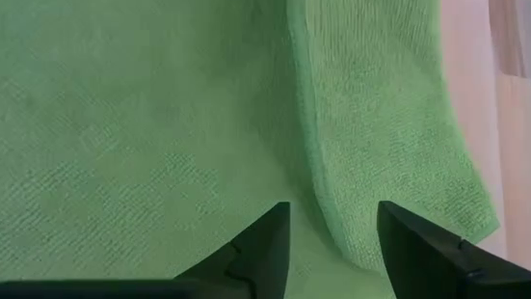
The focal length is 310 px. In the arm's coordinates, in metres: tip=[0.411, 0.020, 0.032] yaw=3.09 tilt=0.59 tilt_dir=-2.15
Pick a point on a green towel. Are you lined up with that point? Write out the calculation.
Green towel: at (173, 109)
Spot straight below the gripper: (295, 209)
Offset right in the image ≈ -0.058 m
Offset up in the image ≈ 0.045 m
Image right, in the arm's axes = (cos(yaw), sin(yaw)) = (cos(3.09), sin(3.09)) = (-0.999, 0.052)
Image up, in the arm's axes = (-sin(yaw), cos(yaw)) = (-0.052, -0.999)
Move = offset right · image right + offset up · image up = -0.058 · (-0.999, 0.052) + 0.045 · (-0.052, -0.999) = (0.056, -0.048) m
Target = tip + move = (0.411, 0.020) + (0.056, -0.048) = (0.467, -0.028) m
Length of the move = √(0.056² + (-0.048)²) = 0.074 m
Lined up (within 0.02 m)? 0.074 ≥ 0.02, so no
